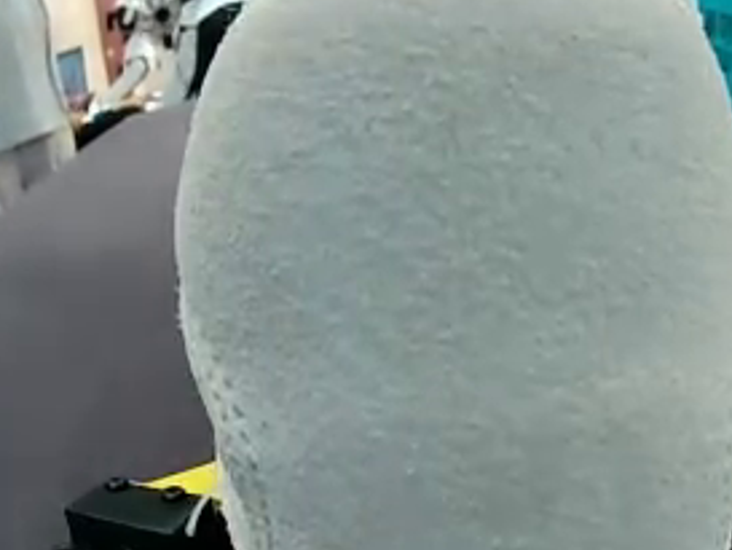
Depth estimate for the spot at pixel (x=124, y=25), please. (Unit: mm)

3696

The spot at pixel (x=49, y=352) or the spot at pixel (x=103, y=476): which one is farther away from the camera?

spot at pixel (x=49, y=352)

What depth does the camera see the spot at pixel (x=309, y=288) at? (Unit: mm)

55

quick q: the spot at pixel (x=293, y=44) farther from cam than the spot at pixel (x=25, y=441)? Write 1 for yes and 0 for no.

0

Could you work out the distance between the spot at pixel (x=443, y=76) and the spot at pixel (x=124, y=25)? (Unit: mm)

4484

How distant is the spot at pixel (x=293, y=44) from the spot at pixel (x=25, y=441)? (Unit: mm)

199

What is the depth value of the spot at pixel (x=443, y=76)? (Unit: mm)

50

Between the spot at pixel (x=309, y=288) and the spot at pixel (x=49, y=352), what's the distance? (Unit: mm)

235

